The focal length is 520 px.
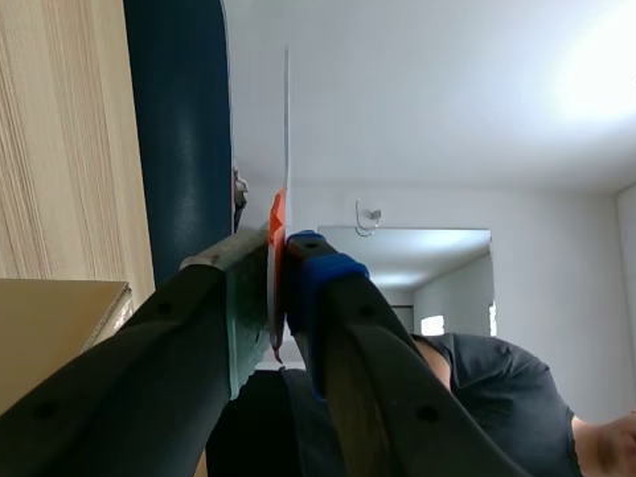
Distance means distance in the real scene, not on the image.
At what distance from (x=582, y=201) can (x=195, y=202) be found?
271.2 centimetres

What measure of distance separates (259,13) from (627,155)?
5.870 feet

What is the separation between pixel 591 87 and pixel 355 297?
2.00 metres

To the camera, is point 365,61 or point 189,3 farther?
point 365,61

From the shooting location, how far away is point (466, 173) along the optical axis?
2615 mm

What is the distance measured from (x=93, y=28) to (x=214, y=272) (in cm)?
38.2

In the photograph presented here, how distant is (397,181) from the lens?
2.76m

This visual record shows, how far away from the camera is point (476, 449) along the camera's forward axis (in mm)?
60

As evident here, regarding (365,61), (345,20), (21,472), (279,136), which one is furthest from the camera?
(279,136)

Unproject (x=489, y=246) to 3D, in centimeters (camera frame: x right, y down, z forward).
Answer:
(93.6, 4.3, 279.3)

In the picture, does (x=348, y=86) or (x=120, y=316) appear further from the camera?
(x=348, y=86)

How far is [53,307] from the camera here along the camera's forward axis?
0.19 m

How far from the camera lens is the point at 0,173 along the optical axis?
11.56 inches

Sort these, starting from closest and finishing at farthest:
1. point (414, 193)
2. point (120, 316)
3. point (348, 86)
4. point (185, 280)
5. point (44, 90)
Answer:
point (185, 280) < point (120, 316) < point (44, 90) < point (348, 86) < point (414, 193)

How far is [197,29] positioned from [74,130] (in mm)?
225

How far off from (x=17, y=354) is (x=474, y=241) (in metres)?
2.86

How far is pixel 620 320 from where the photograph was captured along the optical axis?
8.728 ft

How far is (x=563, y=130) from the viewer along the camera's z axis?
2.09 meters

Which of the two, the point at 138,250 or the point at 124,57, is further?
the point at 138,250

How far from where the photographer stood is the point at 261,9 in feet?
4.75

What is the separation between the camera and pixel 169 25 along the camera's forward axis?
52.7 centimetres

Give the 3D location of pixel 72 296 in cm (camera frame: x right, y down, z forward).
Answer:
(-9.2, 2.2, 19.6)

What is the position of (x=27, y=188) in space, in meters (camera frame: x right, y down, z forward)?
(-0.179, -0.031, 0.320)
